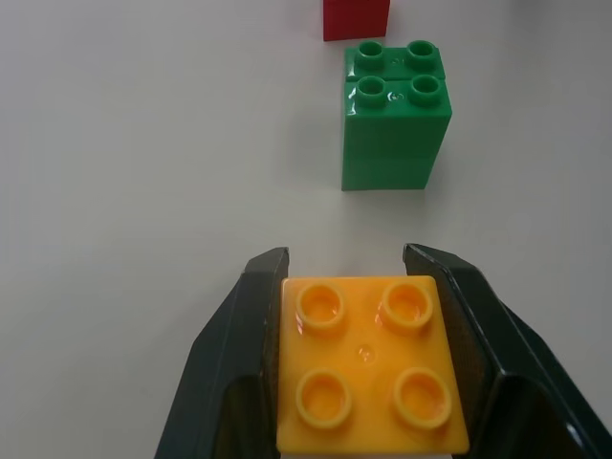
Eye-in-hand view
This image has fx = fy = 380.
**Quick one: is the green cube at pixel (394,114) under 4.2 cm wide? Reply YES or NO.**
YES

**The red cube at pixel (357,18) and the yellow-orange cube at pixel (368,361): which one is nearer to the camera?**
yellow-orange cube

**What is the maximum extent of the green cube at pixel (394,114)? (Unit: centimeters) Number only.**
4.6

